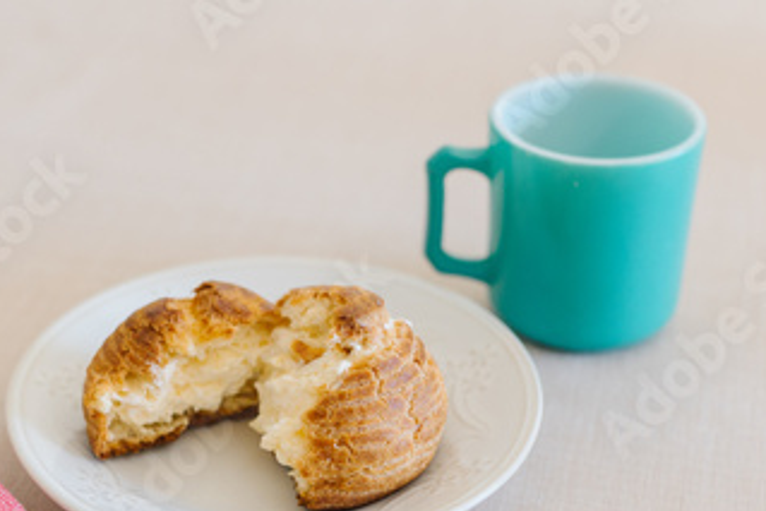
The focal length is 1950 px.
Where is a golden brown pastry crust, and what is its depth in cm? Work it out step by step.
Position in the image: (344, 411)
Edge pixels: (104, 344), (445, 416)
Size in pixels = √((445 - 104)² + (416 - 344)²) = 349 px
Physical size ≈ 12.0 cm
Distance from the camera = focal length · physical size / size in pixels = 1950 · 12.0 / 349 = 67.0 cm
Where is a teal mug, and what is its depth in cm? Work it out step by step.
Position in the image: (582, 207)
Edge pixels: (548, 344), (613, 77)
Size in pixels = √((613 - 548)² + (344 - 77)²) = 275 px
Physical size ≈ 10.6 cm
Distance from the camera = focal length · physical size / size in pixels = 1950 · 10.6 / 275 = 75.2 cm
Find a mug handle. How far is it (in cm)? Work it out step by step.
Position in the image: (438, 209)
Edge pixels: (452, 147), (455, 274)
Size in pixels = √((455 - 452)² + (274 - 147)²) = 127 px
Physical size ≈ 5.0 cm
Distance from the camera = focal length · physical size / size in pixels = 1950 · 5.0 / 127 = 76.8 cm
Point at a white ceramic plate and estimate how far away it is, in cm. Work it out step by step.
Position in the image: (229, 454)
Edge pixels: (18, 445), (541, 406)
Size in pixels = √((541 - 18)² + (445 - 406)²) = 524 px
Physical size ≈ 18.6 cm
Distance from the camera = focal length · physical size / size in pixels = 1950 · 18.6 / 524 = 69.2 cm
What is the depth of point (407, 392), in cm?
67.0
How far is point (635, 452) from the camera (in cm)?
71.1
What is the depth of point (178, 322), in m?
0.69
